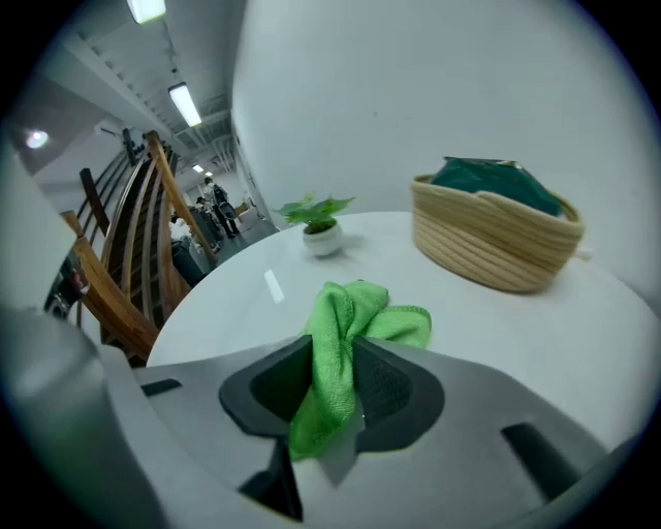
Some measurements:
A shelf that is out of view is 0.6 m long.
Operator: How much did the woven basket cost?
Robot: The photo doesn't show what the basket cost.
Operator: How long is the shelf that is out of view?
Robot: 0.6 m
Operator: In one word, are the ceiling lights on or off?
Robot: On
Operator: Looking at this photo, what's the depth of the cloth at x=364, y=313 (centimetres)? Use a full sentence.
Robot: The depth of the cloth at x=364, y=313 is 12.0 cm.
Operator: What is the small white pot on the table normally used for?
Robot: It is normally used for holding a plant.
